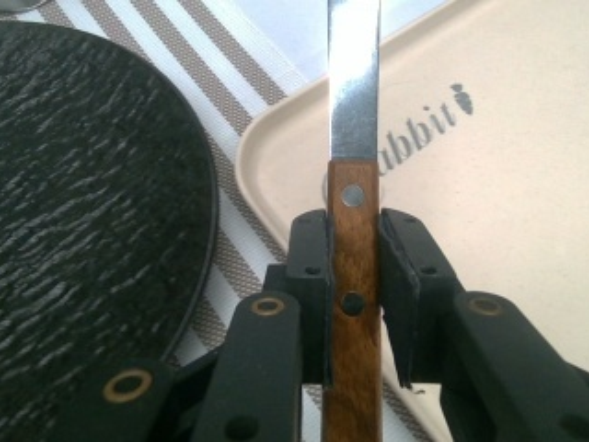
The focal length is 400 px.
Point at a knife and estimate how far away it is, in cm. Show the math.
Pixel: (352, 395)
Opposite edges: (330, 221), (376, 221)
Size in the image = 376 − 330 = 46 px
Actual size ≈ 1.1 cm
Depth = focal length × actual size ÷ size in the image = 400 × 1.1 ÷ 46 = 9.6 cm
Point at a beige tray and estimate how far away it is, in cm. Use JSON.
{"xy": [553, 188], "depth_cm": 19.6}
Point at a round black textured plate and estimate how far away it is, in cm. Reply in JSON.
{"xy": [70, 205], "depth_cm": 17.4}
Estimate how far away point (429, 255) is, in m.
0.079
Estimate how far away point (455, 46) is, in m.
0.225
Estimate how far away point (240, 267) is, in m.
0.177
